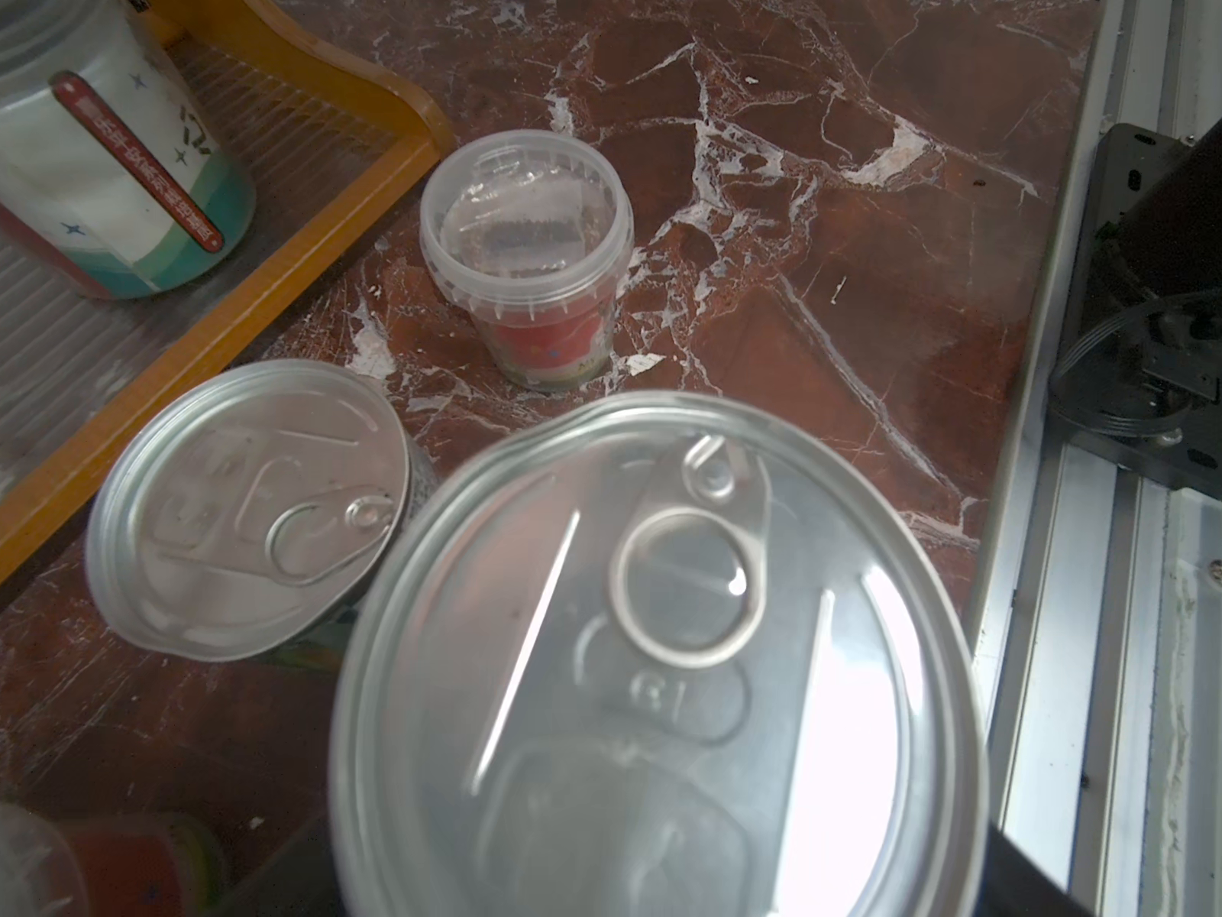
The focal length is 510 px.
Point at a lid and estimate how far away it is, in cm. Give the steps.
Location: (774, 720)
Edges: (349, 654), (964, 654)
Size in the image = 964 - 349 = 615 px
Real size ≈ 8.1 cm
Depth = focal length * real size / size in the image = 510 * 8.1 / 615 = 6.7 cm
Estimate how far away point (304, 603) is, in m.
0.12
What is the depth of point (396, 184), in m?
0.23
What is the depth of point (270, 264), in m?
0.21
